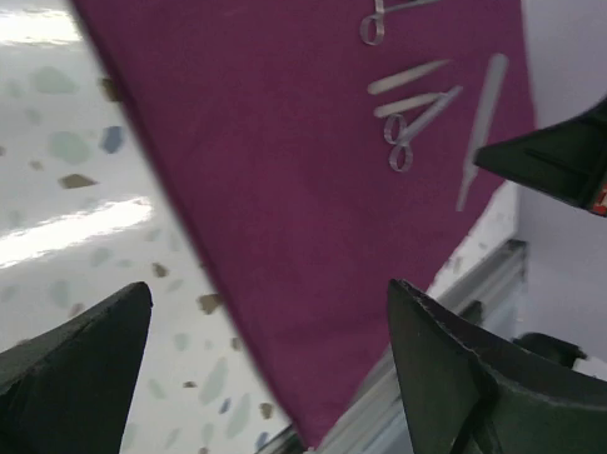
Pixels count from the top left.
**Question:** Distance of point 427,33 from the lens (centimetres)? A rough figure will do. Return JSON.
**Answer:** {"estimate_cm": 48}

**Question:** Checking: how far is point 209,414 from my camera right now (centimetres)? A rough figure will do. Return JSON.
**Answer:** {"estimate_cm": 35}

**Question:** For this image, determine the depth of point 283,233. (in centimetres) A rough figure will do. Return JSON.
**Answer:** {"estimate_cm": 37}

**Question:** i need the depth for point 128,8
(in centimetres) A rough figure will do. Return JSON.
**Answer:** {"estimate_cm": 25}

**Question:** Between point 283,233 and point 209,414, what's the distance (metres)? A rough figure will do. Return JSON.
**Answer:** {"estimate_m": 0.14}

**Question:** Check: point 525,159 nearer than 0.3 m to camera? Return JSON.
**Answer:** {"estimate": false}

